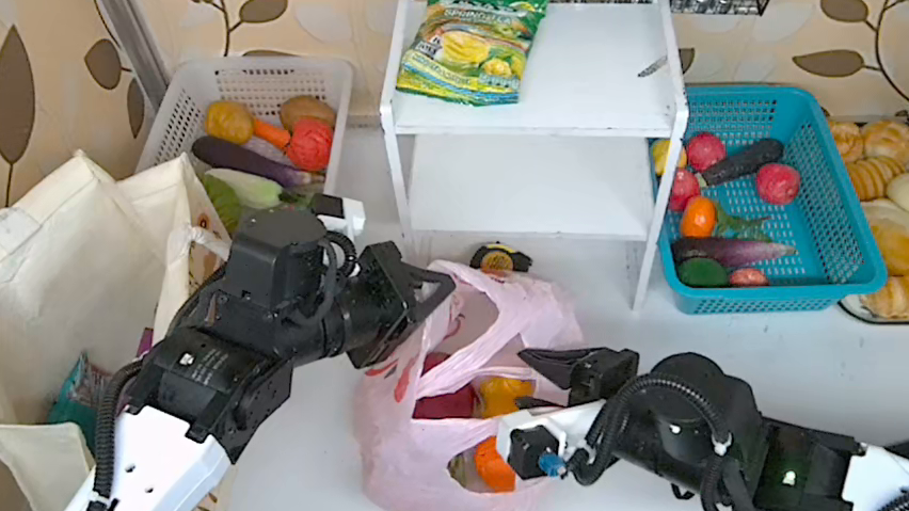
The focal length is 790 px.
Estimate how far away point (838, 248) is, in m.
1.004
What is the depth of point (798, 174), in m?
1.094
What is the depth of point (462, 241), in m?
1.052
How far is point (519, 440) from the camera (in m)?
0.586
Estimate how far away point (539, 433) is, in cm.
59.6
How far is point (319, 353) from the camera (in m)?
0.599
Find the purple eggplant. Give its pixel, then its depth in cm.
(216, 153), 113.6 cm
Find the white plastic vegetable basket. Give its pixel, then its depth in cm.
(176, 126), 111.5 cm
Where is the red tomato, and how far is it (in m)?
(311, 142), 1.091 m
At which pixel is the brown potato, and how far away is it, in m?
(224, 123), 1.139 m
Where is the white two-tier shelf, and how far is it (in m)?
(565, 163), 0.962 m
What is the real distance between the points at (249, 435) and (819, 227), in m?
0.796
